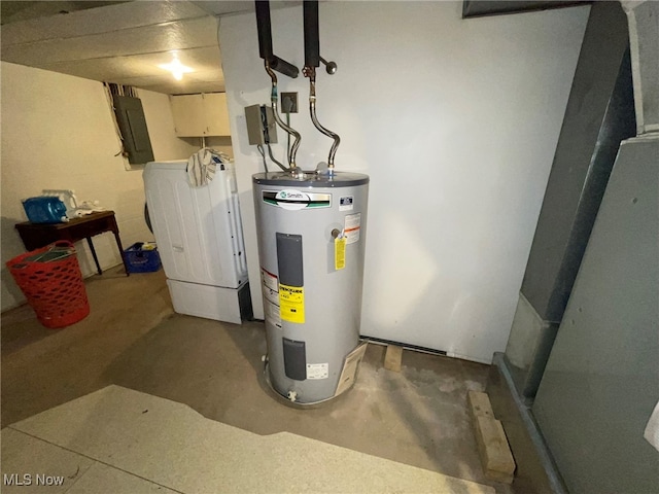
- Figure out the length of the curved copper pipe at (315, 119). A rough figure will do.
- 0.5 meters
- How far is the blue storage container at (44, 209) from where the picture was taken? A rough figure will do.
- 2.5 meters
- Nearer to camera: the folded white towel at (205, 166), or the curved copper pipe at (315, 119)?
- The curved copper pipe
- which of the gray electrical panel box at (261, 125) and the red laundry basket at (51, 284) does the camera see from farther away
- The red laundry basket
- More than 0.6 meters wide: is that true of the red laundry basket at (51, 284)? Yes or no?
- No
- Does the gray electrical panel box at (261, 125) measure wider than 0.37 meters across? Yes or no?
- No
